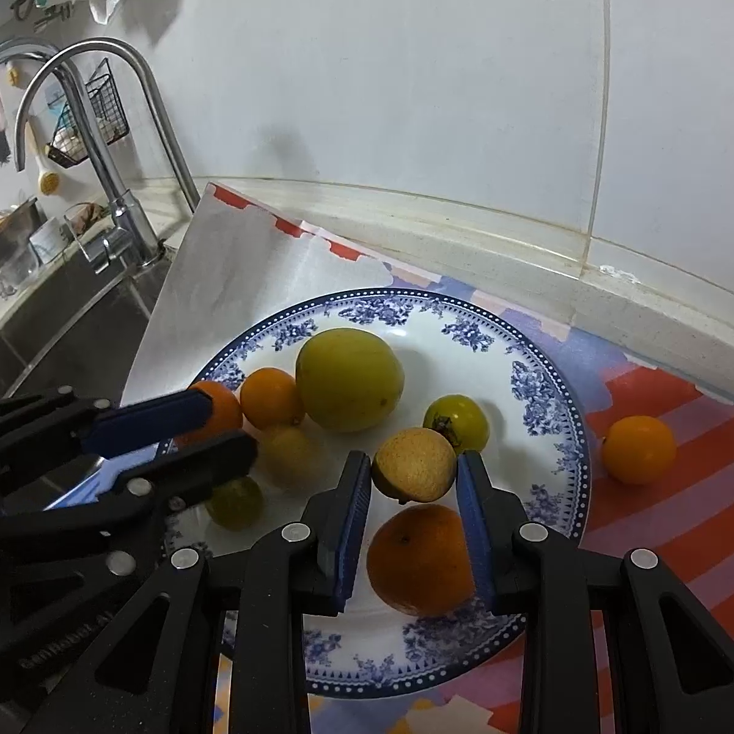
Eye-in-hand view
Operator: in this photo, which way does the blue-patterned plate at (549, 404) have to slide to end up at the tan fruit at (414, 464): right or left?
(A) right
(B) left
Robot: B
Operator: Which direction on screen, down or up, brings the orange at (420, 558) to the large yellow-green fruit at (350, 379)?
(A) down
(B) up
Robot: B
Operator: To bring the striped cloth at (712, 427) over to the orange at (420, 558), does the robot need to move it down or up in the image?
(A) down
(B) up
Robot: A
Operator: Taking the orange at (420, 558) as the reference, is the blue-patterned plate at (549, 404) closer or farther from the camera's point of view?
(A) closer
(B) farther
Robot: B
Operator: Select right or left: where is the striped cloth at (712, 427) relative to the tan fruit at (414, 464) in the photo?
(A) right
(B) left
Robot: A
